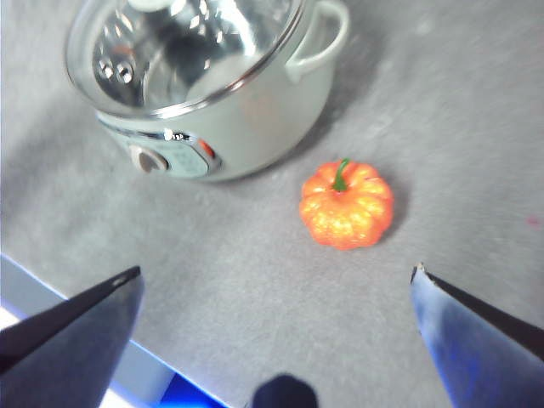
The gripper must shift which way to line up with the pot at 167,76, left or right?
=> left
For alignment with the lid at 142,57, what lateral step should the arm take? No need to be exact. Say it as you would aloud.
=> left by sixteen centimetres
Is the orange pumpkin at 346,204 leftward or rightward of the gripper?
=> right
How far to go forward till I'm level with the lid at 142,57? No need to be exact. Say it as you would aloud.
=> thirty-six centimetres
How far to go forward till I'm level with the pot at 167,76? No need to be exact. Say it as you would aloud.
=> thirty-seven centimetres
